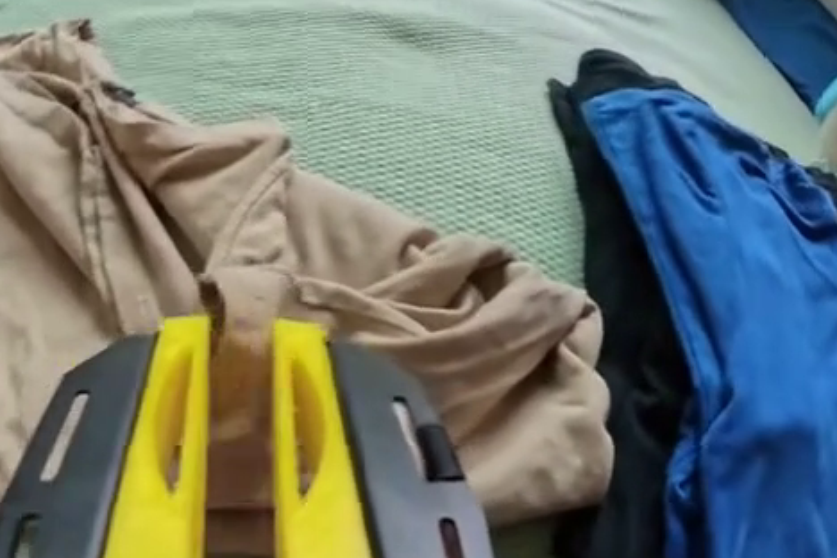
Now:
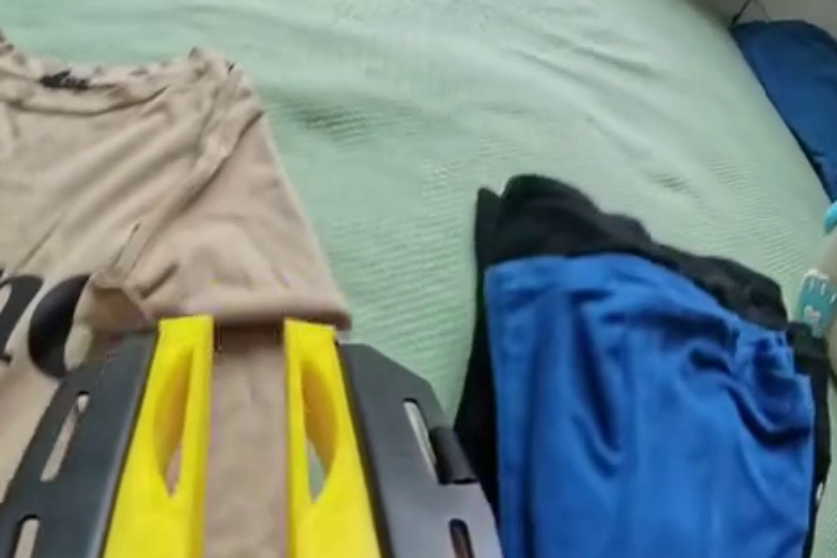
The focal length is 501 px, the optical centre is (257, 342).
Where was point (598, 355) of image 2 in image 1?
[681, 135]
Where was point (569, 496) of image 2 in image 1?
[695, 222]
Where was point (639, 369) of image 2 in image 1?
[709, 153]
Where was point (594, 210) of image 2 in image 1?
[647, 75]
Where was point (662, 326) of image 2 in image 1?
[716, 133]
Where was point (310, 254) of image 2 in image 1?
[433, 118]
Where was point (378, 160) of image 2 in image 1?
[462, 63]
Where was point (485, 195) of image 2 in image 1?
[552, 81]
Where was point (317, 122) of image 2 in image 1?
[408, 40]
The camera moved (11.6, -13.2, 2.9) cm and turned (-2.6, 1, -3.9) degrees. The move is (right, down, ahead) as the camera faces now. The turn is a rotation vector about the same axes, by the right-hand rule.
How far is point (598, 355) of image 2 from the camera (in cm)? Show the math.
In image 1: (681, 135)
Lens distortion: too large to triangulate
Estimated depth ≈ 20.9 cm
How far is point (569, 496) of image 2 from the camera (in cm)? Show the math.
In image 1: (695, 222)
Lens distortion: too large to triangulate
Estimated depth ≈ 19.5 cm
